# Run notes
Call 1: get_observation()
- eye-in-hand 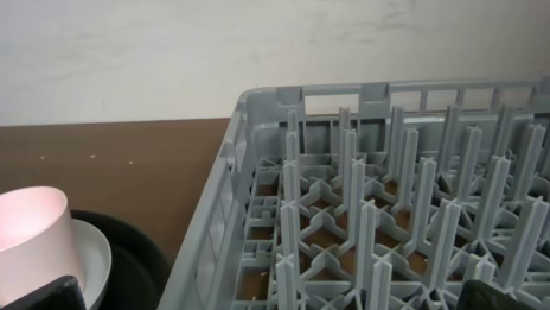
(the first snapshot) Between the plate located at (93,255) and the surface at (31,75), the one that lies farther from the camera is the surface at (31,75).
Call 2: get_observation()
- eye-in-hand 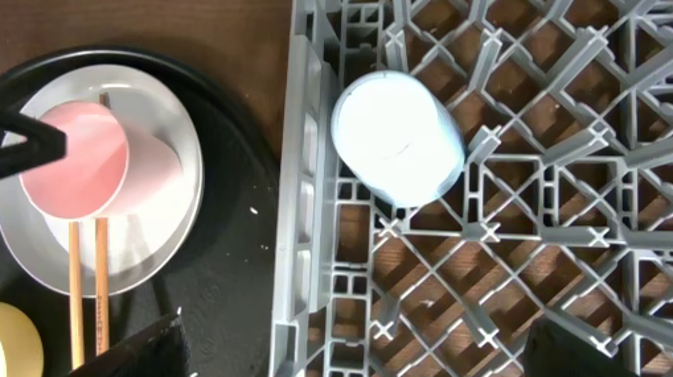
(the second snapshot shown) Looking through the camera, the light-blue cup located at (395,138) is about 22 centimeters away.
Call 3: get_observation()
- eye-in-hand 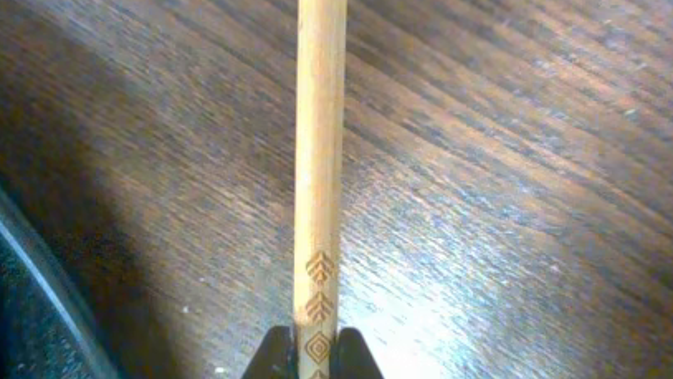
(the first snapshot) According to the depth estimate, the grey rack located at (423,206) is 32 centimeters from the camera.
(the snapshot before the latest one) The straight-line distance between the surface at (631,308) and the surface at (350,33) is 27 centimeters.
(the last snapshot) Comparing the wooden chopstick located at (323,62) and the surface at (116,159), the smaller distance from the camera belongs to the wooden chopstick located at (323,62).
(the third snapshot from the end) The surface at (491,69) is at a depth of 57 centimeters.
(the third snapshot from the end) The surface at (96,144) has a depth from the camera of 59 centimeters.
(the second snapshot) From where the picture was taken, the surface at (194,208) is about 33 centimeters away.
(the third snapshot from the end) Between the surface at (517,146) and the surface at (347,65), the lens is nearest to the surface at (517,146).
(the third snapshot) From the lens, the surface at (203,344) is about 13 centimeters away.
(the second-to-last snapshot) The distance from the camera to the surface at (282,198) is 24 centimeters.
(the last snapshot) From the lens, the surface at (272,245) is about 12 centimeters away.
